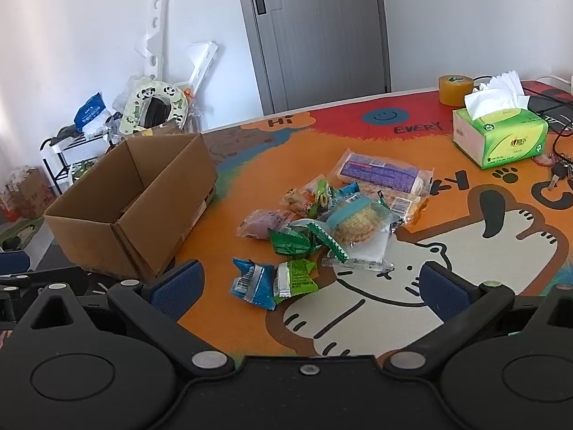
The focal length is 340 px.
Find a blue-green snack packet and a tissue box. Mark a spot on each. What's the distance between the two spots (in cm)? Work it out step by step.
Blue-green snack packet: pixel (253, 286), depth ≈ 31.3 cm
Tissue box: pixel (509, 135), depth ≈ 42.6 cm
Difference across the image ≈ 38.2 cm
Depth difference = 42.6 − 31.3 = 11.3 cm
Straight-line distance = √(difference across the image² + depth difference²) = √(38.2² + 11.3²) = 39.8 cm
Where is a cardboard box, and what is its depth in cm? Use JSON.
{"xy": [125, 219], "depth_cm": 30.8}
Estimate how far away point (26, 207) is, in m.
1.932
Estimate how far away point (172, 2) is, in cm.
172.1
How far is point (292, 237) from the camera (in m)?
0.343
